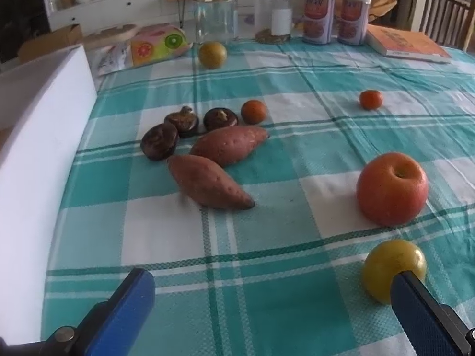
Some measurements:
Which side edge of the image is the yellow round fruit located at [392, 257] not close to, left or right? Answer: Left
In a photo editor, should I drag the sweet potato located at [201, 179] left or right to bring it horizontally closer to the yellow round fruit located at [392, 257]? Answer: Right
